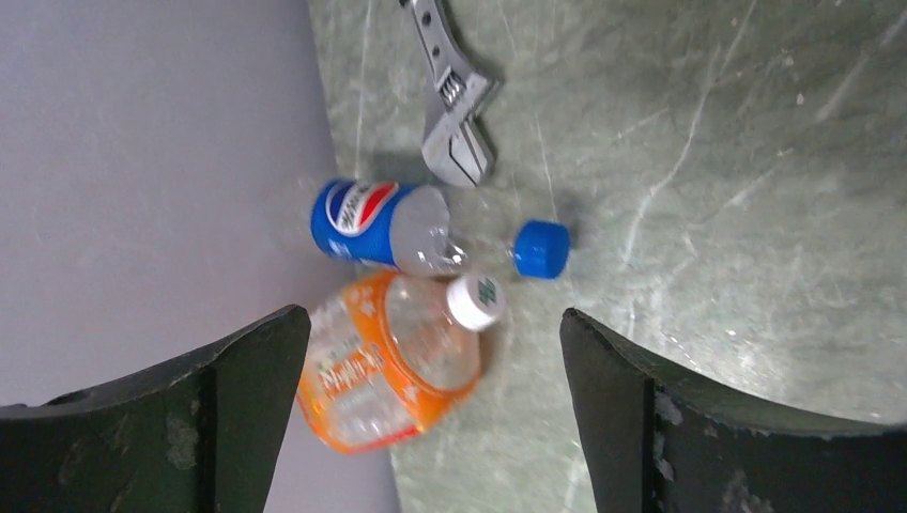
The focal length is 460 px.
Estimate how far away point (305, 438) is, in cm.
37.3
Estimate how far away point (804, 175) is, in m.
0.188
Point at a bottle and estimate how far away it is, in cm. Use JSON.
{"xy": [391, 368], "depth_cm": 26.9}
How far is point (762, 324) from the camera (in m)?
0.208
